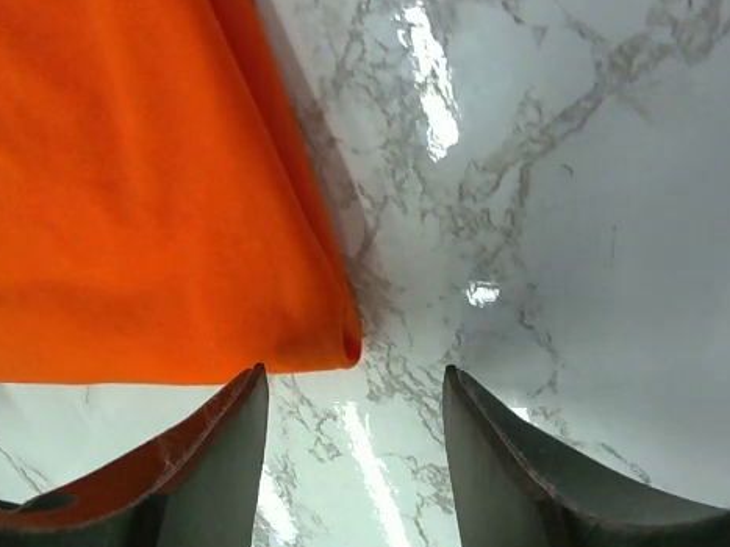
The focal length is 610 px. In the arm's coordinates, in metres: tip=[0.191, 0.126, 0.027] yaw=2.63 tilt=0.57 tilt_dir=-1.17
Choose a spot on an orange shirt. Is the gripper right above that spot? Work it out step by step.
Orange shirt: at (94, 205)
Spot straight below the gripper: (382, 346)
Error right in the image ≈ -0.079 m
Error up in the image ≈ 0.031 m
Image right, in the arm's axes = (cos(yaw), sin(yaw)) = (cos(2.63), sin(2.63)) = (-0.872, 0.490)
Image up, in the arm's axes = (-sin(yaw), cos(yaw)) = (-0.490, -0.872)
Move = error right × image right + error up × image up = -0.079 × (-0.872, 0.490) + 0.031 × (-0.490, -0.872) = (0.054, -0.066) m
Goal = tip + move = (0.191, 0.126) + (0.054, -0.066) = (0.245, 0.060) m
Distance to move = √(0.054² + (-0.066)²) = 0.085 m
Lined up (within 0.02 m)? 0.085 ≥ 0.02, so no
